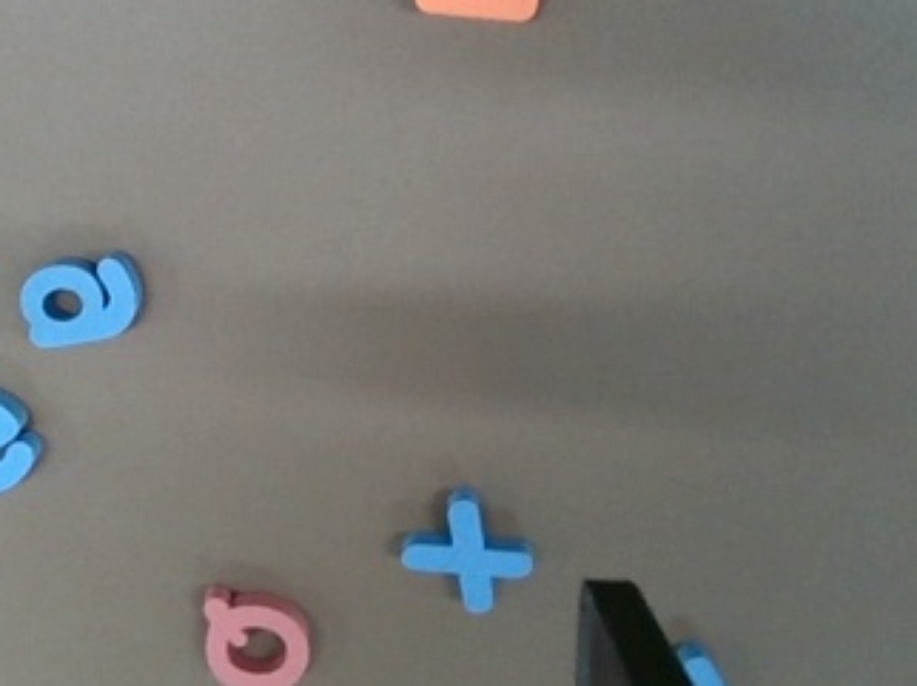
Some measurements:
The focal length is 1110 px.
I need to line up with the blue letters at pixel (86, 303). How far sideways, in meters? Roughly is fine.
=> That's 0.06 m left.
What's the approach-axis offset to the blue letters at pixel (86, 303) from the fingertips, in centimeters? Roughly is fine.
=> Looks like 15 cm.
